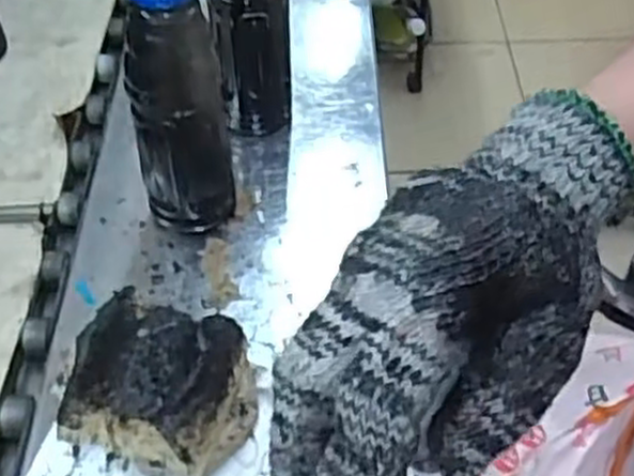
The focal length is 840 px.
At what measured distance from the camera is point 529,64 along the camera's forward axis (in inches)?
71.82

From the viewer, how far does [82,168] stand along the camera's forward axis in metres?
0.718

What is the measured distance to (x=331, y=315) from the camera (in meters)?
0.281

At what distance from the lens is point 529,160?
0.300 metres

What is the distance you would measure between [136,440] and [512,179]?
28.1 centimetres

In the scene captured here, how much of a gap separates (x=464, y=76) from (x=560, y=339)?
1606mm

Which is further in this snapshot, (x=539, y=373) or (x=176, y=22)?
(x=176, y=22)

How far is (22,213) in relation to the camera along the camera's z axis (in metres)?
0.690

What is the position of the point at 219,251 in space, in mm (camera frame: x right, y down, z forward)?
(-69, 8, 617)

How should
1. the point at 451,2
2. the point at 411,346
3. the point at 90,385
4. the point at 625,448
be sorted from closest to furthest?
the point at 411,346 → the point at 625,448 → the point at 90,385 → the point at 451,2

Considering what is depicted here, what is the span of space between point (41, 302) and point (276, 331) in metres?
0.186

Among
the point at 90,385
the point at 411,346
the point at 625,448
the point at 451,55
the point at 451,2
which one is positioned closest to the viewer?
the point at 411,346

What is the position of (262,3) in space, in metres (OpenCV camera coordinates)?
(-0.039, -0.167, 0.584)

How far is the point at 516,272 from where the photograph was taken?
270mm

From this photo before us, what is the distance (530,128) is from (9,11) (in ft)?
2.187

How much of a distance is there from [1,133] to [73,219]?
0.122 m

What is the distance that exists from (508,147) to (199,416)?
0.247 meters

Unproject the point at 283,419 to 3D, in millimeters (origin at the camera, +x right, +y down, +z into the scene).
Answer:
(-10, 56, 282)

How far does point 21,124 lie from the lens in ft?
2.434

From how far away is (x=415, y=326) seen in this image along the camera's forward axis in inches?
10.09

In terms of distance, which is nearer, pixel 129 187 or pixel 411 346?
pixel 411 346

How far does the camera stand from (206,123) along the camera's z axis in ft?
1.819

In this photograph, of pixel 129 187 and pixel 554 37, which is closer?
pixel 129 187
